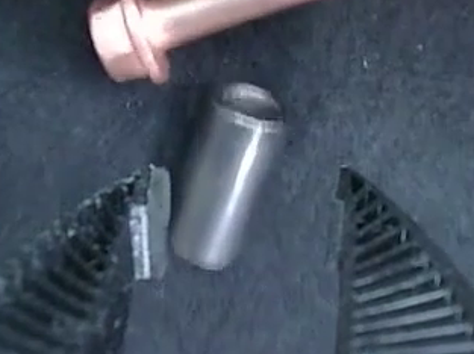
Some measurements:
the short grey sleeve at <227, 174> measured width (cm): 2
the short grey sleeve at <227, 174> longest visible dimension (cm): 4
